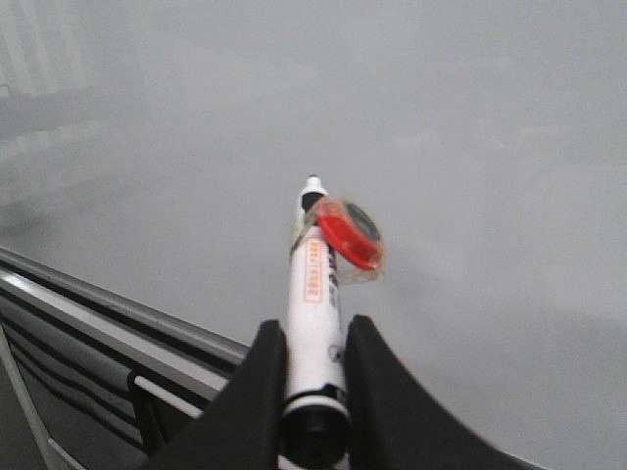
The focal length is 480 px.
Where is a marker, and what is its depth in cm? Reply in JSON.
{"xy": [314, 423], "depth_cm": 9.0}
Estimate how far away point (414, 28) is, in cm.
19.9
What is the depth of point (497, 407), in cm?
24.0
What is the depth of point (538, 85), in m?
0.178
